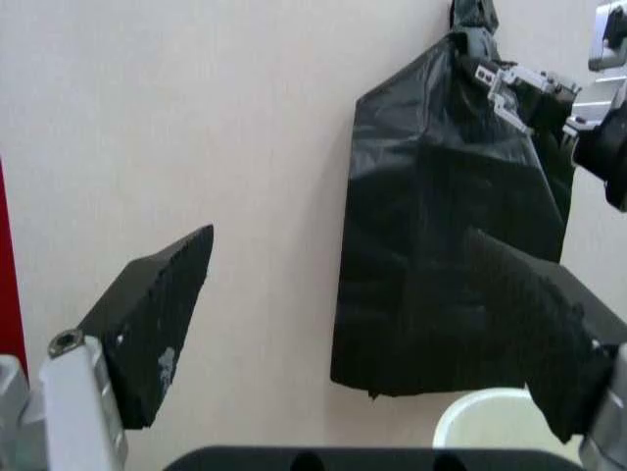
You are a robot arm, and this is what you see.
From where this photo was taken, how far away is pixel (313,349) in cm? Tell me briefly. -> Maybe 48.4 centimetres.
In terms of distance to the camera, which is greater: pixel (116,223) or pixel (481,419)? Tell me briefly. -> Pixel (116,223) lies farther out.
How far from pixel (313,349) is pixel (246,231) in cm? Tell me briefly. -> Around 16.9 centimetres, point to point.
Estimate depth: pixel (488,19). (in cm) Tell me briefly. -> Around 40.4 centimetres.
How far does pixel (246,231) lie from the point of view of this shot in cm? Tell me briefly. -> The depth is 44.4 centimetres.
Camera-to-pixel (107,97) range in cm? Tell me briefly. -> Approximately 39.5 centimetres.
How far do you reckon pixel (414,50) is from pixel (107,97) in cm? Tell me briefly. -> Roughly 40.6 centimetres.
